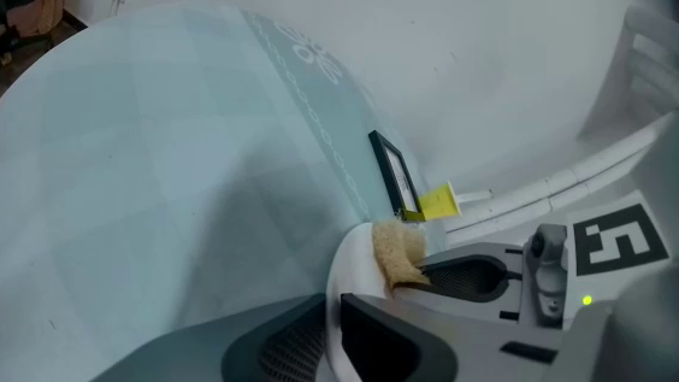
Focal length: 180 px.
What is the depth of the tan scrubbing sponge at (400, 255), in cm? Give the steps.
Real size: about 5.7 cm
Endpoints: (396, 220), (404, 282)
Size in the image = sqrt((404 - 396)^2 + (282 - 220)^2) = 63 px
Distance from the camera = focal length * real size / size in the image = 180 * 5.7 / 63 = 16.3 cm
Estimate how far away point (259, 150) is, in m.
0.114
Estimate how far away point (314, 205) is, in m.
0.135
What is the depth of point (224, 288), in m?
0.072
